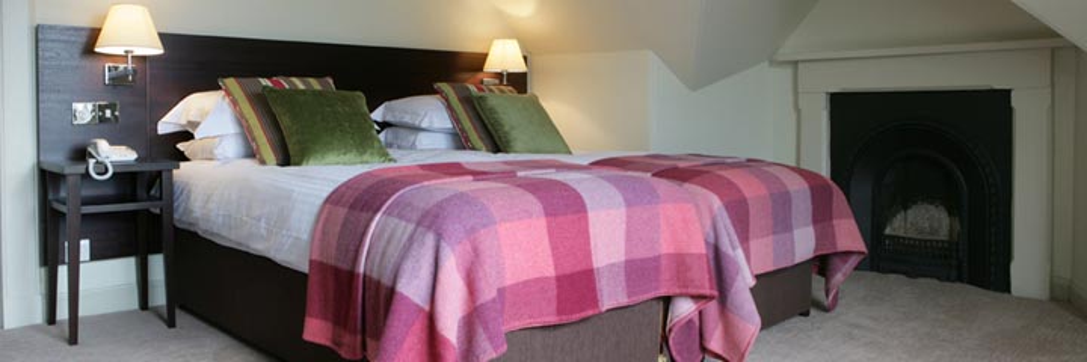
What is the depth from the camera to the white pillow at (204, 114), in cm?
346.9
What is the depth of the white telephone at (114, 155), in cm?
309.4
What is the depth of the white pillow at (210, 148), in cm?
344.5
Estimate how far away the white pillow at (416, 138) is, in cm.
410.5
